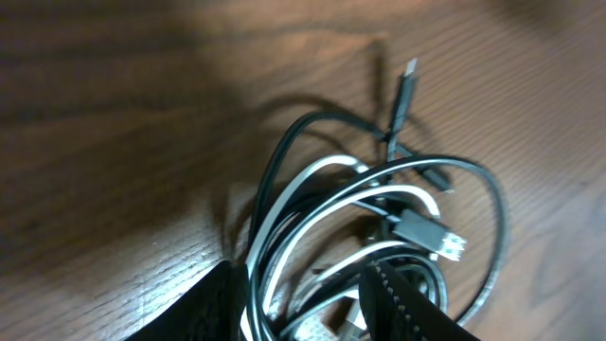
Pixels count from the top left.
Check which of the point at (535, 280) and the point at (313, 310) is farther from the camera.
point at (535, 280)

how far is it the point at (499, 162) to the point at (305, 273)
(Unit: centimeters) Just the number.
14.4

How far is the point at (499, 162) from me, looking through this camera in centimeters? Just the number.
19.4

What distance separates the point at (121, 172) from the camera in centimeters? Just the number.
10.4

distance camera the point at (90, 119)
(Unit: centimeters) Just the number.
9.9

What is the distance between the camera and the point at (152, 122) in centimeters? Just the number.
10.7

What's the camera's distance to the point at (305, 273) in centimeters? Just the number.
13.9

